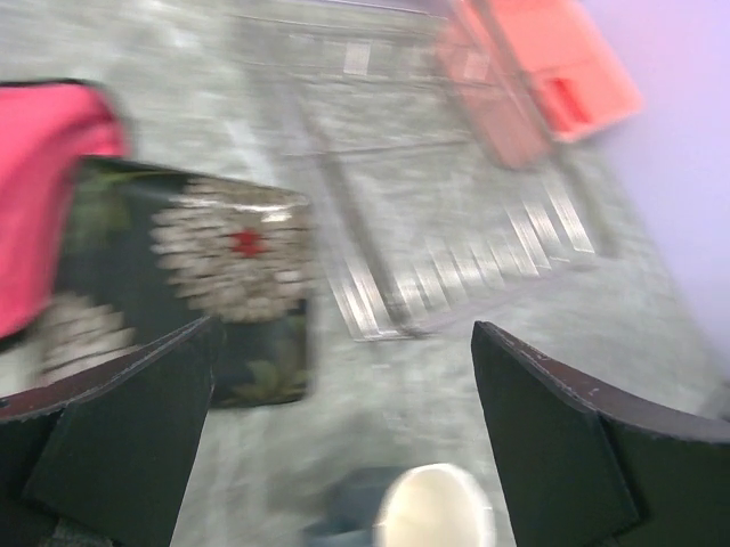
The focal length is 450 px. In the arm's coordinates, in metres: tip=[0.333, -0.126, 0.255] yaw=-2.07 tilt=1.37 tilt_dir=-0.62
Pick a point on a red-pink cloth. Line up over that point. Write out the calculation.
Red-pink cloth: pixel (59, 122)
Spot straight below the gripper: (206, 419)
Error right in the picture ≈ -0.148 m
Error up in the picture ≈ 0.199 m
Picture right, in the arm's axes = (cos(yaw), sin(yaw)) = (cos(-2.07), sin(-2.07)) = (-0.479, -0.878)
Picture up, in the arm's axes = (-sin(yaw), cos(yaw)) = (0.878, -0.479)
Move = error right * picture right + error up * picture up = -0.148 * (-0.479, -0.878) + 0.199 * (0.878, -0.479) = (0.246, 0.035) m
Goal = tip + move = (0.333, -0.126) + (0.246, 0.035) = (0.579, -0.091) m
Distance to move = sqrt(0.246^2 + 0.035^2) = 0.248 m
Lined up before the move (within 0.02 m)? 0.248 >= 0.02, so no
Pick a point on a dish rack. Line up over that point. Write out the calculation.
Dish rack: pixel (429, 162)
Spot straight below the gripper: (206, 419)
Error right in the picture ≈ 0.215 m
Error up in the picture ≈ 0.324 m
Picture right, in the arm's axes = (cos(yaw), sin(yaw)) = (cos(-2.07), sin(-2.07)) = (-0.479, -0.878)
Picture up, in the arm's axes = (-sin(yaw), cos(yaw)) = (0.878, -0.479)
Move = error right * picture right + error up * picture up = 0.215 * (-0.479, -0.878) + 0.324 * (0.878, -0.479) = (0.181, -0.344) m
Goal = tip + move = (0.333, -0.126) + (0.181, -0.344) = (0.514, -0.470) m
Distance to move = sqrt(0.181^2 + (-0.344)^2) = 0.389 m
Lined up before the move (within 0.02 m)? 0.389 >= 0.02, so no
